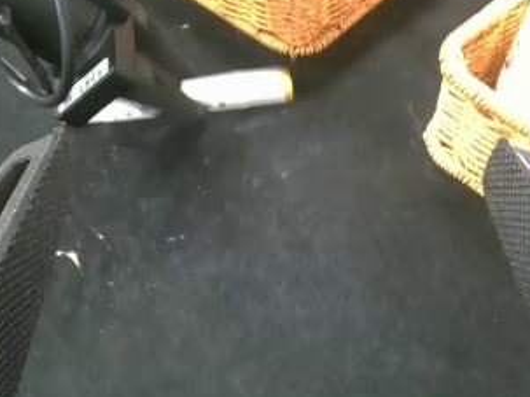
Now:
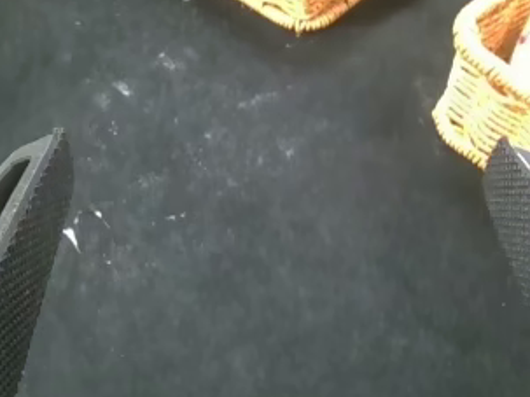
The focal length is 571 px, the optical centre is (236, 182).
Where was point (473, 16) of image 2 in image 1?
[458, 43]
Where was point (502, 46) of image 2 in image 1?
[489, 70]
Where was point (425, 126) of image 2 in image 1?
[416, 148]
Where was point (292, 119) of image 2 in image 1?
[288, 143]
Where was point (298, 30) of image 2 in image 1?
[292, 55]
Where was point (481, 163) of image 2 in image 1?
[471, 183]
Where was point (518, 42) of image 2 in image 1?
[503, 67]
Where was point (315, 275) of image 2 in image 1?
[311, 295]
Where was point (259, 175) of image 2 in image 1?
[256, 198]
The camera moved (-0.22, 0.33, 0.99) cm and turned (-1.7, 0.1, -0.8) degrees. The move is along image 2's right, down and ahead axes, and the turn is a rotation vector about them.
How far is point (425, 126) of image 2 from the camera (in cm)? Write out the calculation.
In image 1: (416, 148)
Lens distortion: small
With the camera's turn undone = (416, 148) rotated by (1.7, -0.1, 0.8) degrees = (416, 134)
Parallax in x = 416 − 425 = -9 px, too small to triangulate
Depth by eye ≈ 32.3 cm
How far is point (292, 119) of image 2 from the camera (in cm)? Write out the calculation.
In image 1: (288, 143)
Lens distortion: small
With the camera's turn undone = (288, 143) rotated by (1.7, -0.1, 0.8) degrees = (288, 127)
Parallax in y = 127 − 119 = 8 px, too small to triangulate
Depth by eye ≈ 33.9 cm
